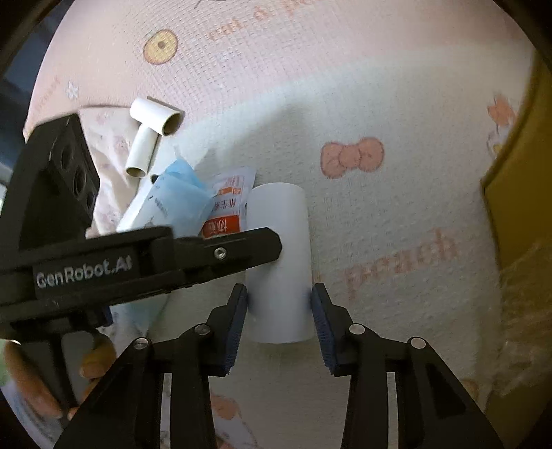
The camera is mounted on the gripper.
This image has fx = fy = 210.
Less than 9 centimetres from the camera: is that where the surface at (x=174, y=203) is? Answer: Nope
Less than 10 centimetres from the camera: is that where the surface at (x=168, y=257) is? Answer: Yep
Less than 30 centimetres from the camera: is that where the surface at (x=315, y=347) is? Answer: Yep
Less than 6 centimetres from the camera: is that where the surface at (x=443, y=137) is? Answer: Nope
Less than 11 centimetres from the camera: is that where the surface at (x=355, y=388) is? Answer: Yep
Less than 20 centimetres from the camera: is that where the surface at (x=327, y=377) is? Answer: Yep
